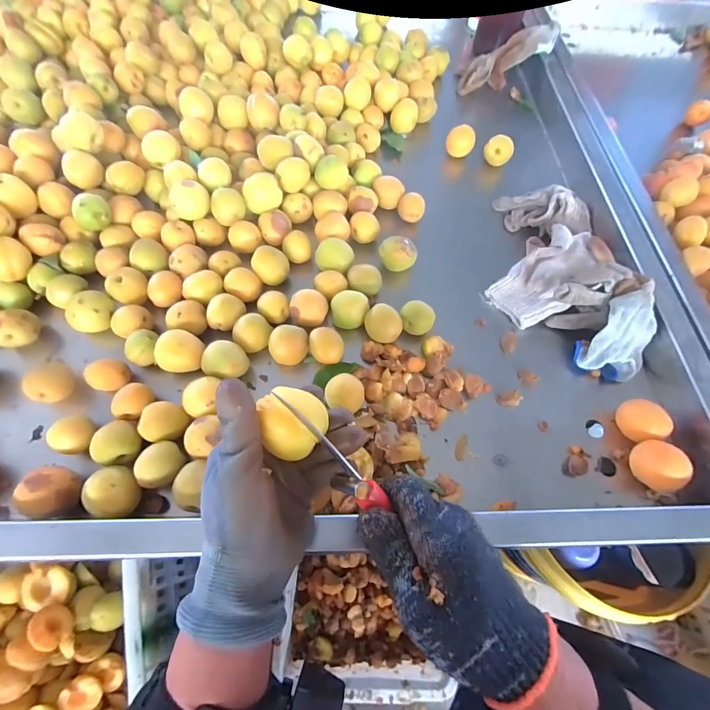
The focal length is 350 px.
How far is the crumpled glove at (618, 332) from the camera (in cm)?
39.3
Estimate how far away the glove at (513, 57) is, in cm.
63.2
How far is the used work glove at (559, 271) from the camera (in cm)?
42.3
